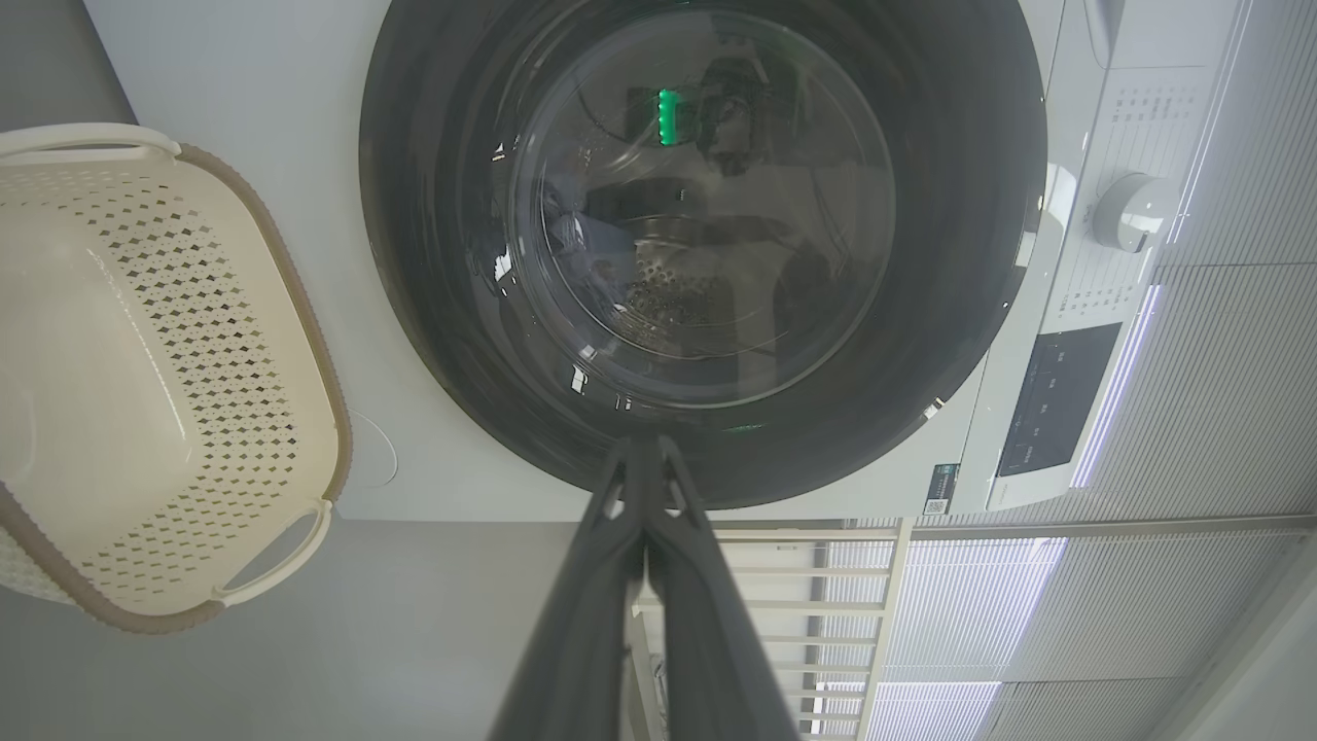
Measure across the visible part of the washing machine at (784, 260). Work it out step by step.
True size ≈ 61.8 cm
Endpoints: (375, 260), (1153, 260)
Size in pixels = 1153 - 375 = 778 px
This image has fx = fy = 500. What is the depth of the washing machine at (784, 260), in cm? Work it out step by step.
Depth = focal length × true size / size in pixels = 500 × 61.8 / 778 = 39.7 cm
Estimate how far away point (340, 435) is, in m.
0.452
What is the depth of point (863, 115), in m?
0.353
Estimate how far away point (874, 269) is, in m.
0.389
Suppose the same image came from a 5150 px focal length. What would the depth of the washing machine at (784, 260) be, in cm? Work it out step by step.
Depth = focal length × true size / size in pixels = 5150 × 61.8 / 778 = 409.1 cm
